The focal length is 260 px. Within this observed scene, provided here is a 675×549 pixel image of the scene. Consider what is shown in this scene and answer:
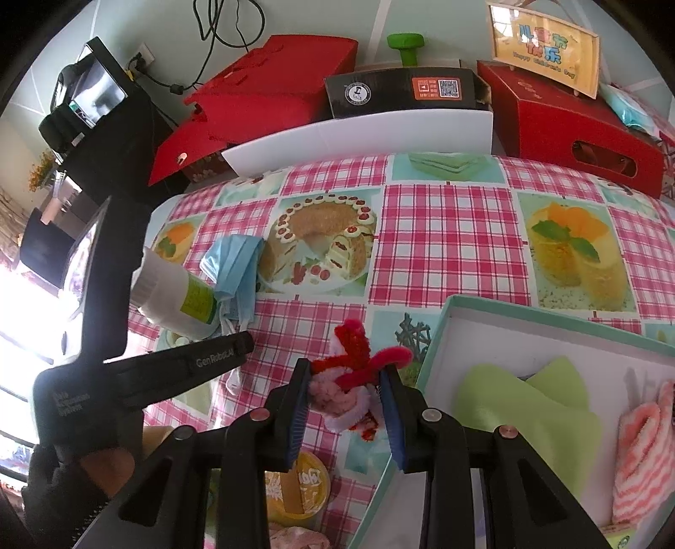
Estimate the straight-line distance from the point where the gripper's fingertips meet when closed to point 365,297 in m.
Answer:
0.077

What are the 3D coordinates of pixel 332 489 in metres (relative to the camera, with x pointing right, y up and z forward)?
(-0.006, -0.128, 0.139)

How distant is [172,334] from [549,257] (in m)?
0.379

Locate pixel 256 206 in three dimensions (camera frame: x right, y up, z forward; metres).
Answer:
(-0.102, 0.108, 0.283)

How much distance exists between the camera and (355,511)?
0.419ft

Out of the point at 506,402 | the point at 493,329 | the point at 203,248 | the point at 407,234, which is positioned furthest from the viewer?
the point at 203,248

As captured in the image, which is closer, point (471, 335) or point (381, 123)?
point (471, 335)

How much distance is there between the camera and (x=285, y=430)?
7.2cm

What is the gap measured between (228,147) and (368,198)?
0.299 m

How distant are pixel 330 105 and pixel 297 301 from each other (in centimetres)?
26.9

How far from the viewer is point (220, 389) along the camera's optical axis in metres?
0.200

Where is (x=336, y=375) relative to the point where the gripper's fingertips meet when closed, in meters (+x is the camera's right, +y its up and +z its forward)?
(-0.003, 0.003, -0.019)

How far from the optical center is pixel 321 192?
0.258 m

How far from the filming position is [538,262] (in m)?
0.159

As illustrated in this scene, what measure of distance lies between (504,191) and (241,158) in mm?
379

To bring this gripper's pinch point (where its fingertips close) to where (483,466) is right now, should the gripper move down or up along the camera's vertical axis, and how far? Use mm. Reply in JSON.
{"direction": "down", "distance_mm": 18}

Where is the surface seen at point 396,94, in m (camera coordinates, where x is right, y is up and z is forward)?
(0.064, 0.238, 0.231)

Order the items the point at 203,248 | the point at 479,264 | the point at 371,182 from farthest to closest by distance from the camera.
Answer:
the point at 203,248, the point at 371,182, the point at 479,264

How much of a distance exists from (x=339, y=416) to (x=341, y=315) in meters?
0.098

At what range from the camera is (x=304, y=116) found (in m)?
0.280

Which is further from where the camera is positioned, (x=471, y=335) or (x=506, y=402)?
(x=471, y=335)

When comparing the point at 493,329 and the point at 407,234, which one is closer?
the point at 493,329

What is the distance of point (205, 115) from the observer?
11.63 inches

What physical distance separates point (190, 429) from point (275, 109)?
0.367 meters

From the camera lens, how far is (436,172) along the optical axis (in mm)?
222

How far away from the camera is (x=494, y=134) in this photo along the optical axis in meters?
0.327

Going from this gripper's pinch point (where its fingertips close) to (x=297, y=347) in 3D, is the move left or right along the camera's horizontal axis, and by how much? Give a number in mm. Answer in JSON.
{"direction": "left", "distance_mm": 36}
